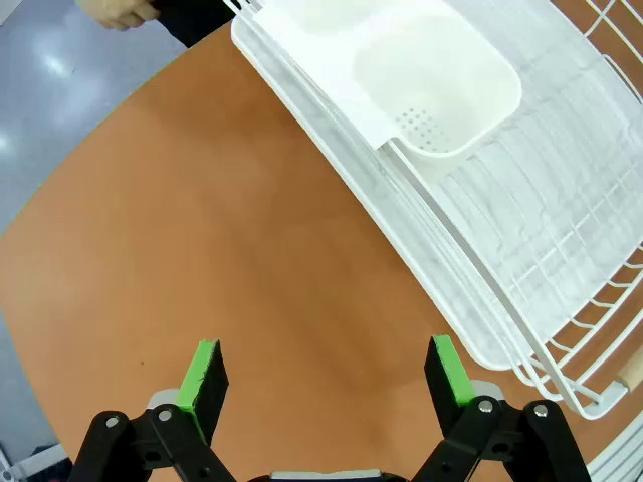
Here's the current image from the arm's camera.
What's the depth of the surface at (135,314) in this frame? Answer in a sentence.

Its depth is about 31.3 centimetres.

What's the depth of the surface at (572,122) in this frame? Answer in a sentence.

Its depth is about 27.7 centimetres.

What's the depth of the surface at (376,68) in this frame? Answer in a sentence.

Its depth is about 16.2 centimetres.

What's the depth of the surface at (258,422) in this frame? Answer in a sentence.

Its depth is about 28.8 centimetres.

What's the depth of the surface at (525,23) in this frame? Answer in a sentence.

Its depth is about 29.3 centimetres.

What's the depth of the surface at (209,172) in this frame? Answer in a sentence.

Its depth is about 31.7 centimetres.

the depth at the surface at (197,314)? Tell me briefly.

Maybe 30.5 centimetres.

Could you tell me how far apart the surface at (572,122) and the surface at (197,314) really are? Tell me briefly.

Close to 39.4 centimetres.

